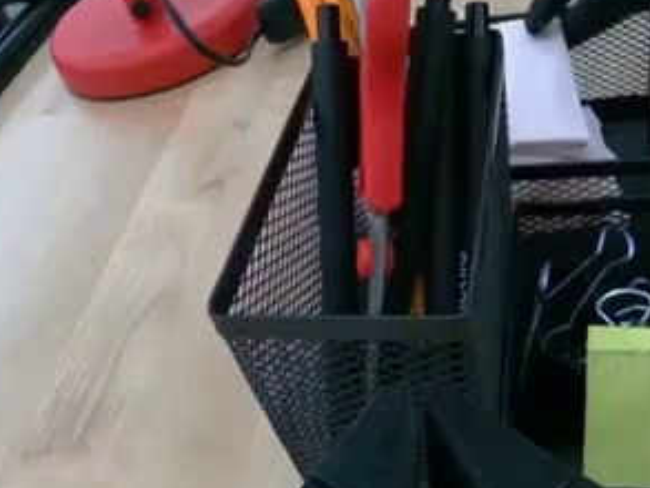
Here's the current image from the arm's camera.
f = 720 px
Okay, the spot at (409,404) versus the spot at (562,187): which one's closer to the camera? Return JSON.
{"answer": "spot at (409,404)"}

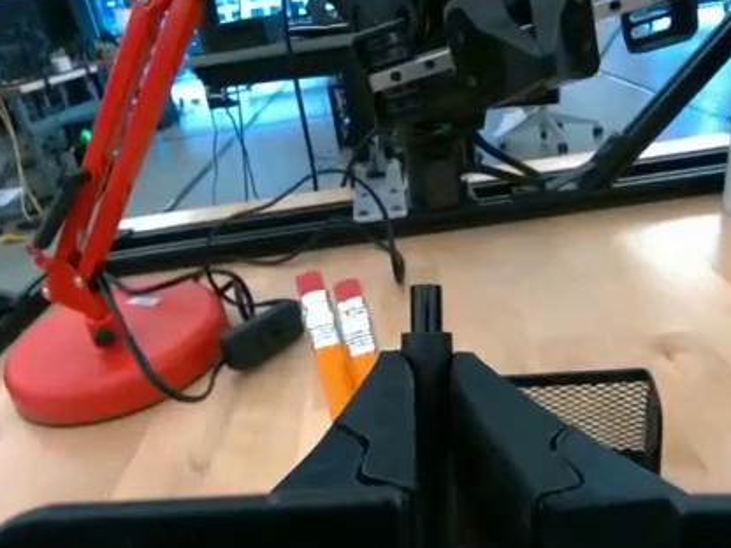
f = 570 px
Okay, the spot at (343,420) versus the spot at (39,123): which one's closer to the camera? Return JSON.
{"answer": "spot at (343,420)"}

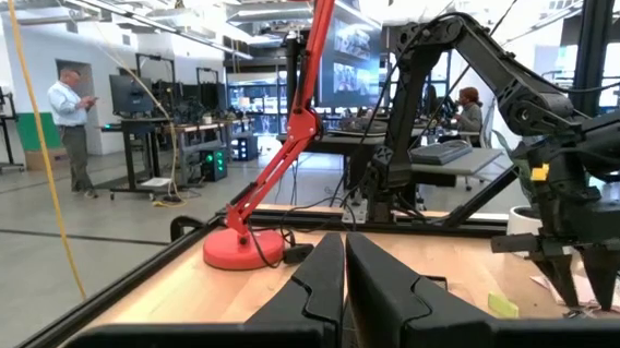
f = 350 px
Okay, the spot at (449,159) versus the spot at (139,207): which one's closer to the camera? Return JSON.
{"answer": "spot at (449,159)"}

